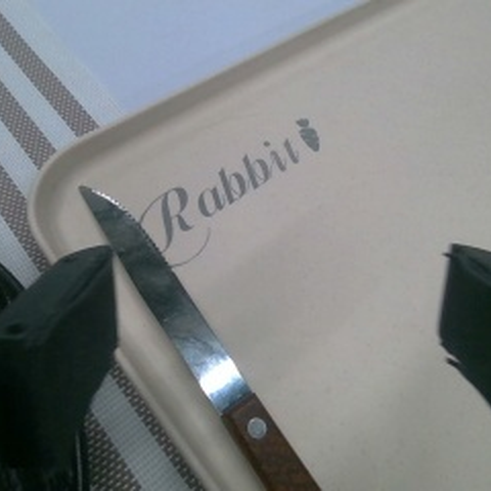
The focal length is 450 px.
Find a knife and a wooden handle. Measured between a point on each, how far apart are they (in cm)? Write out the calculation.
Knife: at (281, 469), depth ≈ 13.3 cm
Wooden handle: at (262, 442), depth ≈ 13.5 cm
Difference across the image ≈ 0.9 cm
Depth difference = 13.5 − 13.3 = 0.2 cm
Distance = √(difference across the image² + depth difference²) = √(0.9² + 0.2²) = 0.9 cm
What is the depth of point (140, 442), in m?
0.142
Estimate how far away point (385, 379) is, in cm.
15.6
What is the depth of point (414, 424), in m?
0.150
